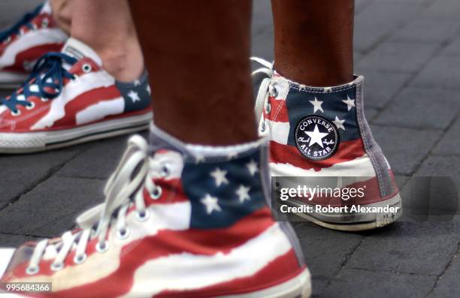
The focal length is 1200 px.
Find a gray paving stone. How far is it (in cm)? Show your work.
Location: (404, 248)
Edges: (350, 257), (456, 243)
Span in pixels = sqrt((456 - 350)^2 + (257 - 243)^2) = 107 px
Real span ≈ 11.9 cm
Depth = focal length * real span / span in pixels = 1200 * 11.9 / 107 = 133.5 cm
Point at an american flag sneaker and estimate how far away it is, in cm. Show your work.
Location: (326, 151)
Edges: (255, 58), (380, 226)
Span in pixels = sqrt((380 - 255)^2 + (226 - 58)^2) = 209 px
Real span ≈ 24.1 cm
Depth = focal length * real span / span in pixels = 1200 * 24.1 / 209 = 138.4 cm
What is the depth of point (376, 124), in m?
1.750
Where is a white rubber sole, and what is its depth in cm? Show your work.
Location: (358, 217)
Edges: (295, 214), (400, 214)
Span in pixels = 400 - 295 = 105 px
Real span ≈ 12.0 cm
Depth = focal length * real span / span in pixels = 1200 * 12.0 / 105 = 137.1 cm
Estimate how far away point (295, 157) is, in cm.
140.8
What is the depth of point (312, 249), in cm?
134.3
